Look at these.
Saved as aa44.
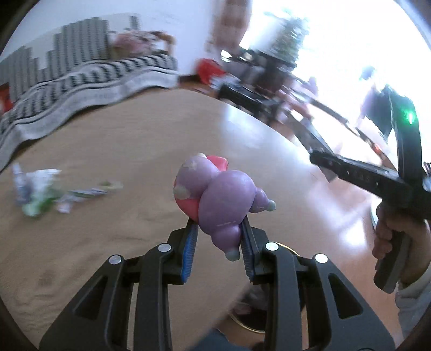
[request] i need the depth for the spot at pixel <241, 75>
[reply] 87.9 inches.
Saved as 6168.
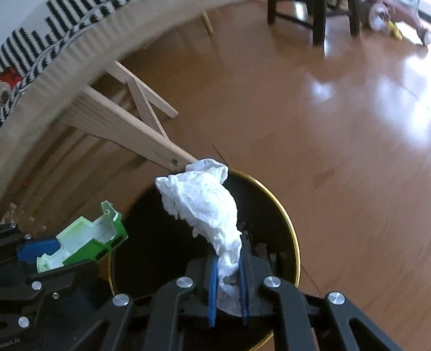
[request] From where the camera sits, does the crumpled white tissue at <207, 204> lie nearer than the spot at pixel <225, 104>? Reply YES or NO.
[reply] YES.
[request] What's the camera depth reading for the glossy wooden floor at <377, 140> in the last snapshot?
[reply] 19.7 inches.
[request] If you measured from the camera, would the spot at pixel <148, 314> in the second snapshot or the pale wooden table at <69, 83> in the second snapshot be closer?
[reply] The spot at pixel <148, 314> in the second snapshot.
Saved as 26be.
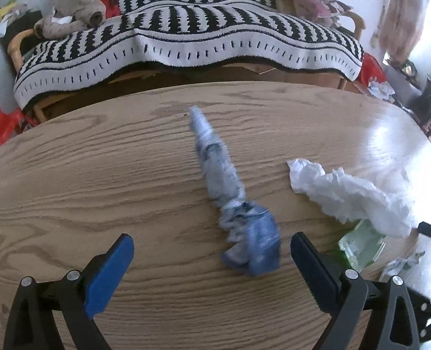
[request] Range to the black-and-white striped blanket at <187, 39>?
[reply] 20.5 inches.
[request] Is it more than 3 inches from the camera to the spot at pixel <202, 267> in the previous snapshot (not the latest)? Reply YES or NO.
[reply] YES.
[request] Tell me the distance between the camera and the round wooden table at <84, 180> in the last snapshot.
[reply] 6.3 inches.
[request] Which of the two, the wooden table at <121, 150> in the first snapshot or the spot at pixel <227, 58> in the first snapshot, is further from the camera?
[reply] The spot at pixel <227, 58> in the first snapshot.
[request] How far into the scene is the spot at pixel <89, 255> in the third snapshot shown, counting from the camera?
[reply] 4.8 inches.
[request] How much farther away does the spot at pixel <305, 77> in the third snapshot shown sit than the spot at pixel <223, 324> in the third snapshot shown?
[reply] 24.5 inches.
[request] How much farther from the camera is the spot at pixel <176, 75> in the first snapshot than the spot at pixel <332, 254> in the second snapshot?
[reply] 22.1 inches.
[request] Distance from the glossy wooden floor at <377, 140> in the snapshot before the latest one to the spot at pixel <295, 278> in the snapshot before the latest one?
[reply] 22.9 inches.
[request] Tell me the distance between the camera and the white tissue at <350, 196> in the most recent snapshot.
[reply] 4.8 inches.
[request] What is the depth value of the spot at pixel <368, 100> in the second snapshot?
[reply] 22.6 inches.
